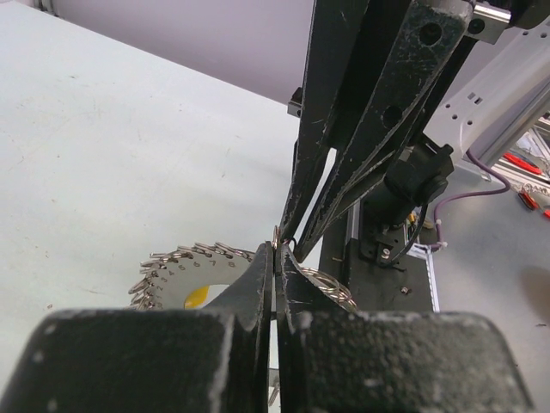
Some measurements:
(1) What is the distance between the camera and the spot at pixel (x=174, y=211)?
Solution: Somewhere near 16.9 inches.
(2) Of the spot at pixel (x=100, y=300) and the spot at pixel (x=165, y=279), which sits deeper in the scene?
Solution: The spot at pixel (x=100, y=300) sits farther back.
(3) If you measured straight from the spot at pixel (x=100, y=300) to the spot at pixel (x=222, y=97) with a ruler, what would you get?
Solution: Roughly 17.2 inches in a straight line.
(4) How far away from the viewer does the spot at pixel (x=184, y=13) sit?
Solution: Looks like 26.5 inches.
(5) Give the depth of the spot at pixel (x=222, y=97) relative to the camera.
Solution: About 25.1 inches.
